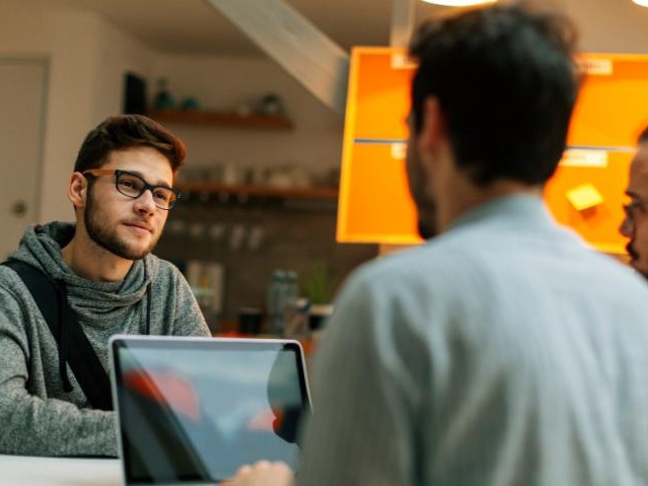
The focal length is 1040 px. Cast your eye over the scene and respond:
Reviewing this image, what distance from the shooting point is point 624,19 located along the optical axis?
4166 mm

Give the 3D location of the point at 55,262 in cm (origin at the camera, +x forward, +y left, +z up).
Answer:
(206, 53, -4)

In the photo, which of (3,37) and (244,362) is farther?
(3,37)

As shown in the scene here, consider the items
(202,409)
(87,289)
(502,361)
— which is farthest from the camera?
(87,289)

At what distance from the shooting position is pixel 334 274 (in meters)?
7.11

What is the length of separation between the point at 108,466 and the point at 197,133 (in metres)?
5.73

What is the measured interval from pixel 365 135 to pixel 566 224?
2.75 ft

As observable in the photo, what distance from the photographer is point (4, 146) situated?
642 cm

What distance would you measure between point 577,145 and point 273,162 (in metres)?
3.53

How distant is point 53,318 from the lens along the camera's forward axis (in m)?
1.98

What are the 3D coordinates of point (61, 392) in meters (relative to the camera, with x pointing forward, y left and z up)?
(1.96, 0.49, -0.28)

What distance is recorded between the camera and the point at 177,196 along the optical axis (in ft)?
7.24

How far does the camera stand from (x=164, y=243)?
7.33 m

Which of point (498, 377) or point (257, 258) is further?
point (257, 258)

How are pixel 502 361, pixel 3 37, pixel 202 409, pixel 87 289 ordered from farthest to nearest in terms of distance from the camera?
pixel 3 37, pixel 87 289, pixel 202 409, pixel 502 361

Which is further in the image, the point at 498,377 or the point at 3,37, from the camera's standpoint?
the point at 3,37

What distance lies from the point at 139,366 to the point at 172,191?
0.76 m

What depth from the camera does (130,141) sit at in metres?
2.16

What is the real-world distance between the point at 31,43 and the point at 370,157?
10.3ft

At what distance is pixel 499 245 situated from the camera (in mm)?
837

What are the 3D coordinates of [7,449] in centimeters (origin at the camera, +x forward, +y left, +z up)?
(178, 54, -35)

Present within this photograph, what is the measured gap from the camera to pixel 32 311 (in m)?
1.95

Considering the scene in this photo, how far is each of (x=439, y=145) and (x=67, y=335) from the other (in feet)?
4.10
